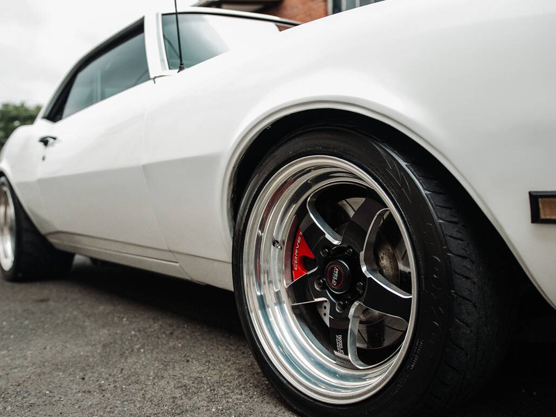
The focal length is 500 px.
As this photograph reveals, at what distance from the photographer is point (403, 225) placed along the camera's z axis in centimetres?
117

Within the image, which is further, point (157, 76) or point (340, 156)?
point (157, 76)

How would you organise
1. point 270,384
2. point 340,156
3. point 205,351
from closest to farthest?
point 340,156, point 270,384, point 205,351

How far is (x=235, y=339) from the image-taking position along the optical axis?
2161 mm

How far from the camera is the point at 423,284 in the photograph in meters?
1.13

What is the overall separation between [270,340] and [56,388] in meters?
0.82

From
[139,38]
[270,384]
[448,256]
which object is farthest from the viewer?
[139,38]

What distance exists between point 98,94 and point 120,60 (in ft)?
0.91

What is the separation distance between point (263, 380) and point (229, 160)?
30.2 inches

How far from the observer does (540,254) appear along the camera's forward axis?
1.03 metres

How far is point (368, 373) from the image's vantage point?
1.37 meters

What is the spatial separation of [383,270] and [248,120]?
591 millimetres

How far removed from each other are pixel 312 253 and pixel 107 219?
4.22ft

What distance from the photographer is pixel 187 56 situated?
86.7 inches

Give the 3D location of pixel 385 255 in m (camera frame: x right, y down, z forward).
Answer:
(0.30, 0.13, 1.42)

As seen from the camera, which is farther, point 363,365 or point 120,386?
point 120,386

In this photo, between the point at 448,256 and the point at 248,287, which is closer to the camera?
the point at 448,256

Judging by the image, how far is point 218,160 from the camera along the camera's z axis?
1649mm

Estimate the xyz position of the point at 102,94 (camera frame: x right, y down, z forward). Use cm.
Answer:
(-99, -64, 280)

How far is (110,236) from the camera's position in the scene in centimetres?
250

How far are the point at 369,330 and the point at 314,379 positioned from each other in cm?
22

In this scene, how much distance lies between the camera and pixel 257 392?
1.64 metres

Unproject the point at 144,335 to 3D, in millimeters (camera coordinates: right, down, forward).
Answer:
(-612, 584, 2291)
